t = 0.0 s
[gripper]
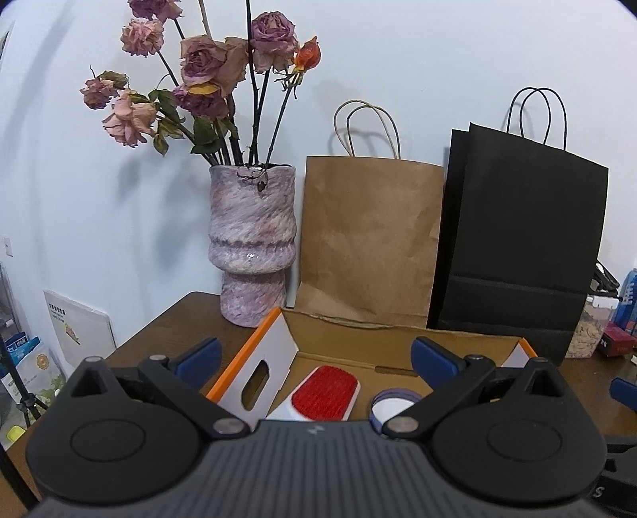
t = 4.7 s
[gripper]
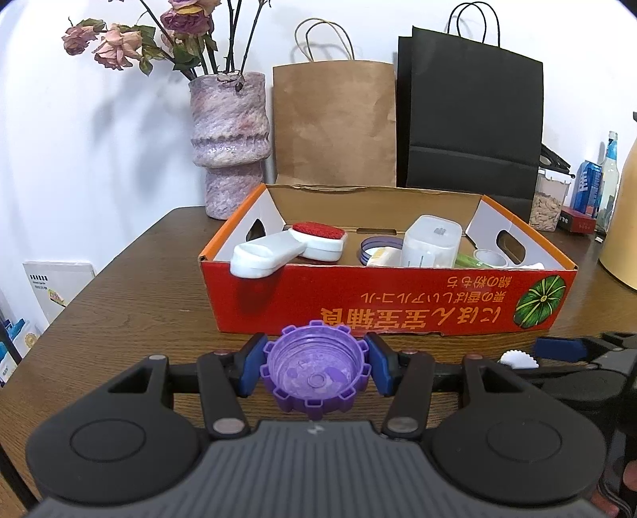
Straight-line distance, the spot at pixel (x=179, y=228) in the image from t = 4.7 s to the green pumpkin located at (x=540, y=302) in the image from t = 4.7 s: 50cm.
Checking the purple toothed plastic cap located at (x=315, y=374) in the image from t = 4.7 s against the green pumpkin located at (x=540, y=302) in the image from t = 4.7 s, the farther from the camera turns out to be the green pumpkin.
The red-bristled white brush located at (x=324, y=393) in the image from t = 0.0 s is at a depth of 25cm.
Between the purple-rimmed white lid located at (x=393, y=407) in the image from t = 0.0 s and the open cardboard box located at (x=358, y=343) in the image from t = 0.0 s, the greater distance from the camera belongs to the open cardboard box.
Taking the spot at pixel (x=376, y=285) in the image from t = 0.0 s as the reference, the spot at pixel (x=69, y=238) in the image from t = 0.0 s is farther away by 22cm.
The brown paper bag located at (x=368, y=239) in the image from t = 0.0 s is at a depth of 41cm.
